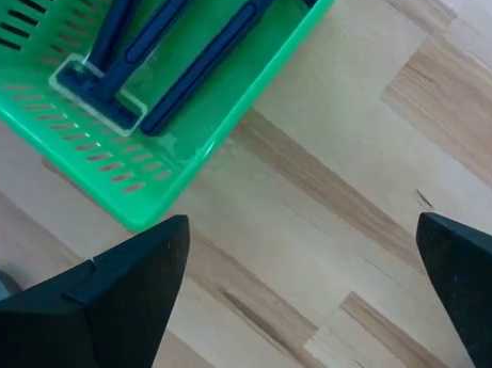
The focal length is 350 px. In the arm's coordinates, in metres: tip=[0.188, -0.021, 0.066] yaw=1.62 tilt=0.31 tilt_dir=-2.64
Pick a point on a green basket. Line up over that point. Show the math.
Green basket: at (22, 25)
Where the gripper would land: (320, 199)
Error right in the image ≈ -0.132 m
Error up in the image ≈ 0.082 m
Image right, in the arm's axes = (cos(yaw), sin(yaw)) = (cos(1.62), sin(1.62)) = (-0.049, 0.999)
Image up, in the arm's axes = (-sin(yaw), cos(yaw)) = (-0.999, -0.049)
Move = error right * image right + error up * image up = -0.132 * (-0.049, 0.999) + 0.082 * (-0.999, -0.049) = (-0.075, -0.136) m
Goal = tip + move = (0.188, -0.021) + (-0.075, -0.136) = (0.113, -0.157) m
Distance to move = sqrt((-0.075)^2 + (-0.136)^2) = 0.155 m
Lined up before moving (within 0.02 m)? 0.155 >= 0.02, so no
